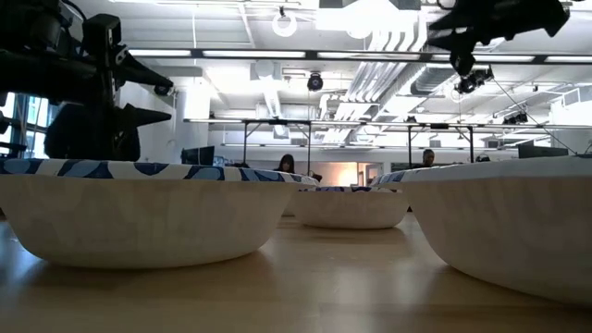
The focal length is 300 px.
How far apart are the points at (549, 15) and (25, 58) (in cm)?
77.0
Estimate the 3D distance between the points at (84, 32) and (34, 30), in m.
0.086
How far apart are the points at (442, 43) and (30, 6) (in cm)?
62.1
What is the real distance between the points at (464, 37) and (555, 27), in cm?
13.2
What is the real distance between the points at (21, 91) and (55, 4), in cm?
12.3
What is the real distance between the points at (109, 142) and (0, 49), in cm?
15.8
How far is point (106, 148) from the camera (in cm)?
44.6
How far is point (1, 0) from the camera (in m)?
0.389
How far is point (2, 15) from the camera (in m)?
0.388
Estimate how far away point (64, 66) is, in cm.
38.6
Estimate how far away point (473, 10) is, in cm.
47.9
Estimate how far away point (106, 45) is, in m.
0.362
